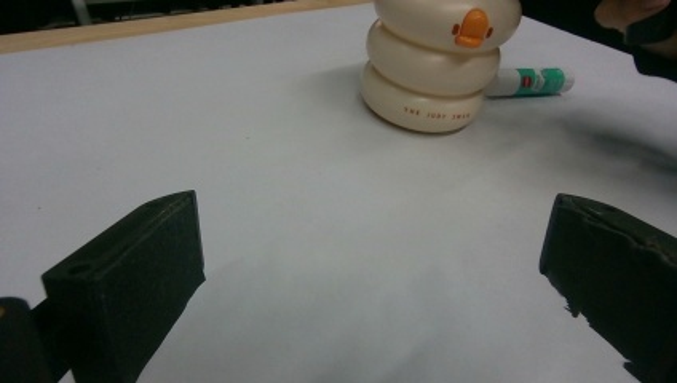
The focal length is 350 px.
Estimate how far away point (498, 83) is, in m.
0.321
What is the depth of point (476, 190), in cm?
23.5
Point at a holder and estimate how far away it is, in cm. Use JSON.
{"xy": [435, 72], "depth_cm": 23.4}
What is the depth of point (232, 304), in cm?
15.7
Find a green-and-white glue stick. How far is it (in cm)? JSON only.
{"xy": [535, 80], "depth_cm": 33.2}
